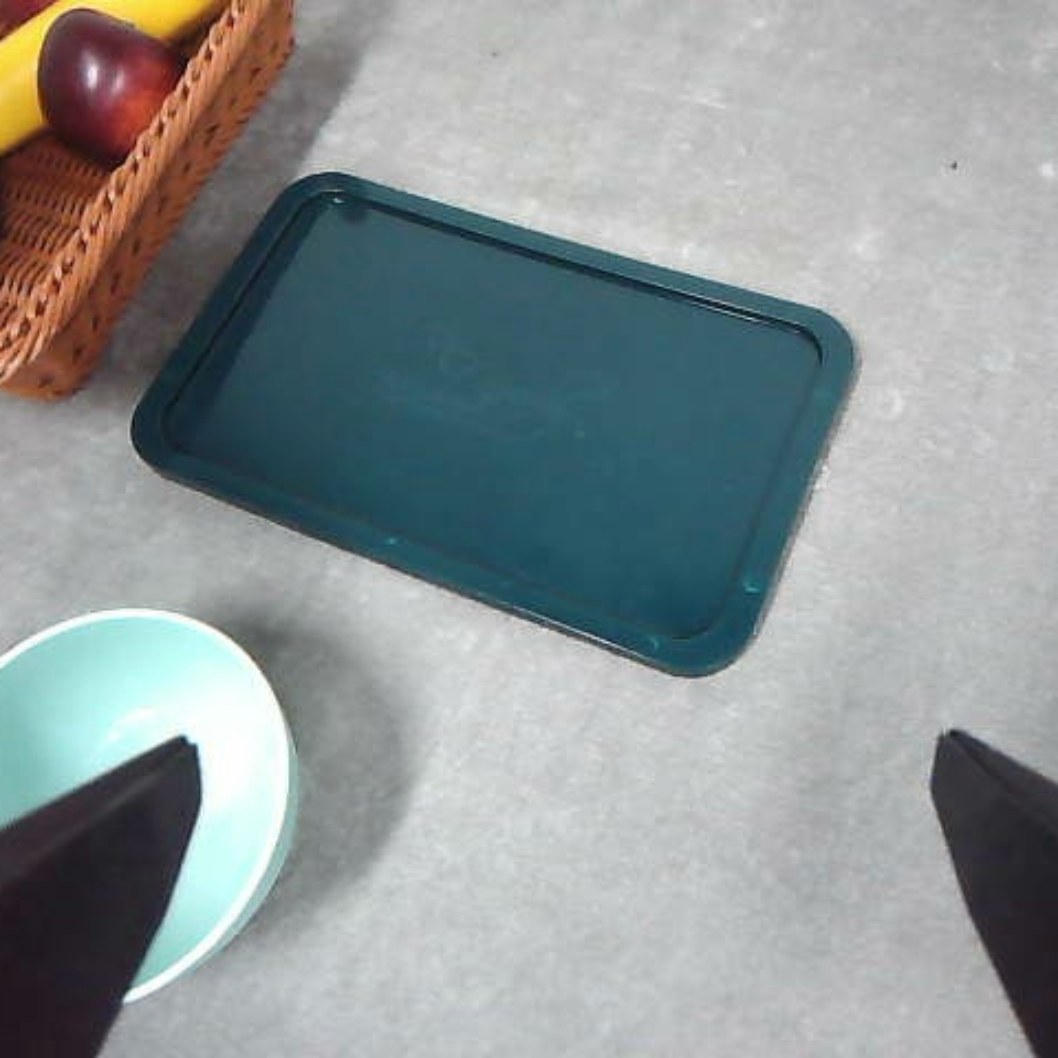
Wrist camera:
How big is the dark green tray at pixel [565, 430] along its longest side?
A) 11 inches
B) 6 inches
A)
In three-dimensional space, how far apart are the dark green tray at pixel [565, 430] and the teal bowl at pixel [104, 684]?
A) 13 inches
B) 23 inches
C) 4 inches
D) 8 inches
D)
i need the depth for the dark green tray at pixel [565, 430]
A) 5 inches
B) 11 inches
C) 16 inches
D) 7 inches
C)
